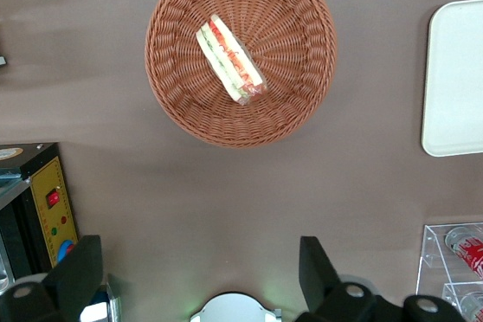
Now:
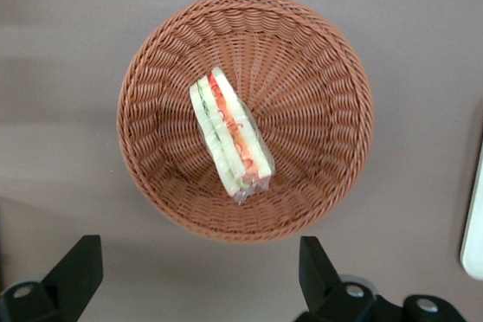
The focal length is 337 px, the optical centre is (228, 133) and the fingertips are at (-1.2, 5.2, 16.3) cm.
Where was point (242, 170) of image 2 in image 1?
[241, 82]
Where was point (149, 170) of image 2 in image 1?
[174, 101]
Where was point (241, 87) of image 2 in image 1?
[235, 28]
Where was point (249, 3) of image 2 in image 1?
out of view
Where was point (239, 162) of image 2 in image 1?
[238, 77]
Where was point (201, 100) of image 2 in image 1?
[205, 41]
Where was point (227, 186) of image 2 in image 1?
[232, 95]
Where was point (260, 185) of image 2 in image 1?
[256, 91]
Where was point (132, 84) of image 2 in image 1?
[153, 35]
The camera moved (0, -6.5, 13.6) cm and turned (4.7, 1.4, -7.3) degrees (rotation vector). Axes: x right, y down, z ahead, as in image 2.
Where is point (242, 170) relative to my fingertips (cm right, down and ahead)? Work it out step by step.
In image 1: (241, 82)
Lens distortion: small
Corrected for the turn = (241, 82) rotated by (-4.7, -1.4, 7.3) degrees = (237, 111)
Parallax in y = 111 - 170 = -59 px
Pixels from centre = 111 - 133 = -22 px
Depth = (focal length * move down - pixels from centre * move ahead) / parallax = (337 * (-6.5) - (-22) * 13.6) / (-59) = (-2190.5 - (-299.2)) / (-59) = -1891.3 / (-59) = 32.1 cm
Right of the camera = (x - centre x) * depth / focal length = (242 - 228) * 32.1 / 337 = 1.3 cm
Down from the camera = (y - centre y) * depth / focal length = (170 - 133) * 32.1 / 337 = 3.5 cm
Offset = (right, down, depth) - fingertips = (1.3, 3.5, 32.1) - (-1.2, 5.2, 16.3) = (2.5, -1.7, 15.8) cm
Between the fingers? no
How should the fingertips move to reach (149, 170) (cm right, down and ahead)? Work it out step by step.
In image 1: (174, 101)
Lens distortion: small
Corrected for the turn = (174, 101) rotated by (-4.7, -1.4, 7.3) degrees = (169, 121)
Parallax in y = 121 - 170 = -49 px
Pixels from centre = 121 - 133 = -12 px
Depth = (focal length * move down - pixels from centre * move ahead) / parallax = (337 * (-6.5) - (-12) * 13.6) / (-49) = (-2190.5 - (-163.2)) / (-49) = -2027.3 / (-49) = 41.4 cm
Right of the camera = (x - centre x) * depth / focal length = (149 - 228) * 41.4 / 337 = -9.7 cm
Down from the camera = (y - centre y) * depth / focal length = (170 - 133) * 41.4 / 337 = 4.5 cm
Offset = (right, down, depth) - fingertips = (-9.7, 4.5, 41.4) - (-1.2, 5.2, 16.3) = (-8.5, -0.7, 25.1) cm
Between the fingers? no
